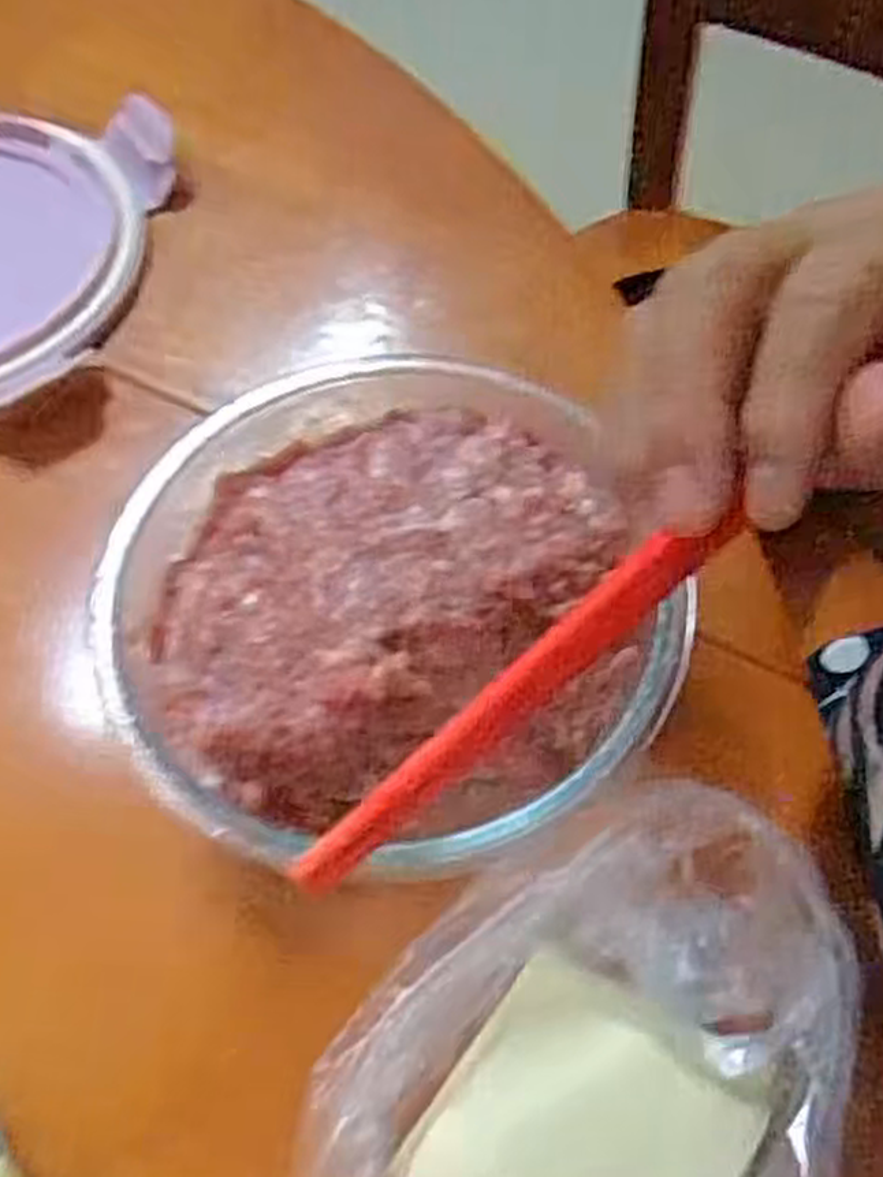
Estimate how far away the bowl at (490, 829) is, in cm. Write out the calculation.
Opposite edges: (89, 614), (700, 614)
Physical size ≈ 19.3 cm
Size in pixels = 700 - 89 = 611 px
Focal length ≈ 1060 px
Depth = focal length * physical size / size in pixels = 1060 * 19.3 / 611 = 33.5 cm
